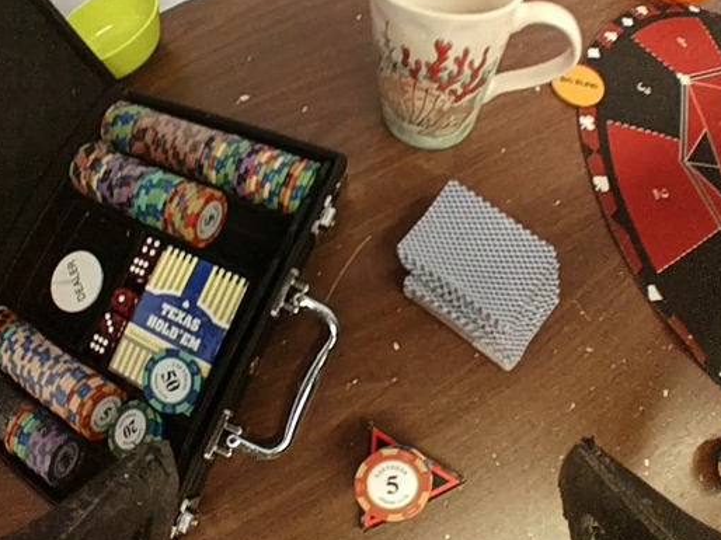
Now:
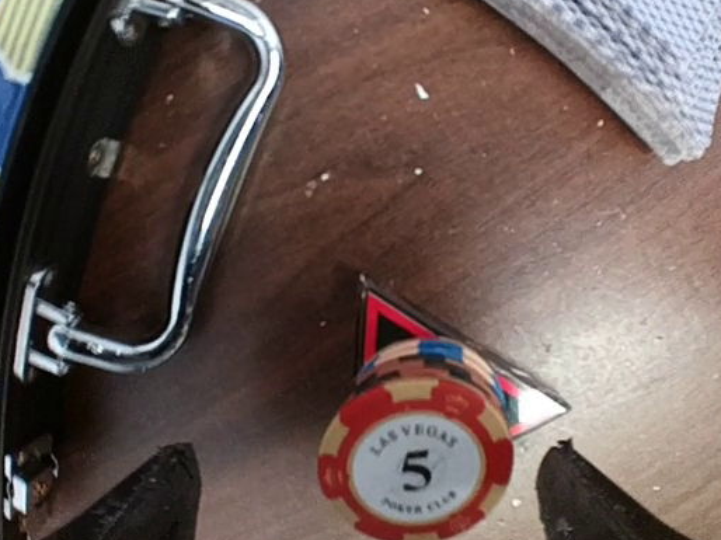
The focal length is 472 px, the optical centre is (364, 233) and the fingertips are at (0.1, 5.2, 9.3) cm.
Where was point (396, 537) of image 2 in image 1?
[385, 516]
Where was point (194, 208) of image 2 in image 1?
[299, 391]
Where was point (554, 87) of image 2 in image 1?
[454, 341]
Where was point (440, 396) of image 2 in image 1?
[400, 454]
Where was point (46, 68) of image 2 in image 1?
[246, 329]
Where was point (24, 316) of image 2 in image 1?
[219, 428]
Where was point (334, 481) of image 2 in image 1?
[360, 489]
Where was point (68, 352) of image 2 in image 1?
[235, 448]
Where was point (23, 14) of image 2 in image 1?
[221, 294]
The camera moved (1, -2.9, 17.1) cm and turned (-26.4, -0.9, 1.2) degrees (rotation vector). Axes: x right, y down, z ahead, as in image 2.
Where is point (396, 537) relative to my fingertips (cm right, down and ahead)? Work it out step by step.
Match in image 1: (385, 516)
Lens distortion: too large to triangulate
Depth by eye ≈ 8.6 cm
Right of the camera ≈ 0.7 cm
Down from the camera ≈ 6.4 cm
From the fingertips = (right, down, depth) - fingertips = (0.7, 6.4, 8.6) - (0.1, 5.2, 9.3) = (0.6, 1.2, -0.7) cm
Would closing now pinch that exact spot? yes
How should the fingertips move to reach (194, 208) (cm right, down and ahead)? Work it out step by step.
Match in image 1: (299, 391)
Lens distortion: small
With the camera's turn undone = (299, 391) rotated by (26.4, 0.9, -1.2) degrees = (310, 169)
Parallax in x = 310 - 194 = 116 px
Pixels from centre = 310 - 364 = -54 px
Depth = (focal length × move right - pixels from centre × move ahead) / parallax = (472 × 1 - (-54) × 17.1) / 116 = (472 - (-923.4)) / 116 = 1395.4 / 116 = 12.0 cm
Right of the camera ≈ -4.6 cm
Down from the camera ≈ -0.7 cm
From the fingertips = (right, down, depth) - fingertips = (-4.6, -0.7, 12.0) - (0.1, 5.2, 9.3) = (-4.7, -5.9, 2.7) cm
Would closing now pinch that exact spot? no
